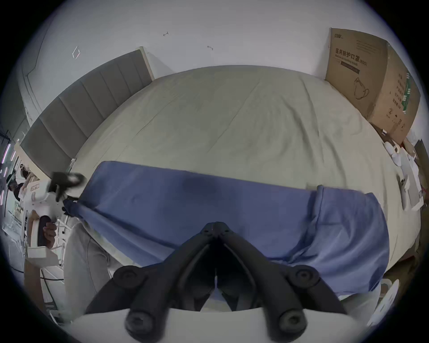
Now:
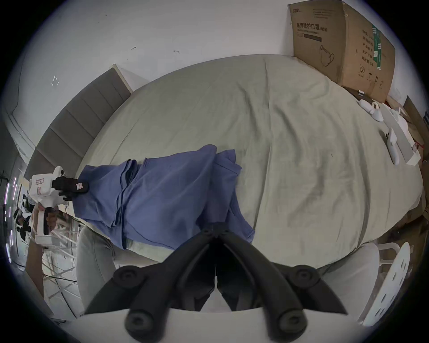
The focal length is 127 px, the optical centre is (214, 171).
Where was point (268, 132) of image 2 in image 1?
[322, 165]
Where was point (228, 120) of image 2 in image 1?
[280, 140]
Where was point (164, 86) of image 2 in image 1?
[193, 80]
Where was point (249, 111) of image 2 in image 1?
[301, 135]
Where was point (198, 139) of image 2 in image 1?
[247, 155]
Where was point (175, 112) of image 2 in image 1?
[212, 112]
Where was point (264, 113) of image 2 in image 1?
[316, 141]
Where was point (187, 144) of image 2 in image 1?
[233, 158]
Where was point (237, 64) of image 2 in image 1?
[274, 76]
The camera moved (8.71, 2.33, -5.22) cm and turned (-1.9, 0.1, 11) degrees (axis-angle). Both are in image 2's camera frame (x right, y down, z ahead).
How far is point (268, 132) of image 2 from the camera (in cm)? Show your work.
Match in image 1: (322, 165)
Lens distortion: too large to triangulate
Depth ≈ 23.4 cm
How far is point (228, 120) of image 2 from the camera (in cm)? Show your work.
Match in image 1: (280, 140)
Lens distortion: too large to triangulate
Depth ≈ 28.1 cm
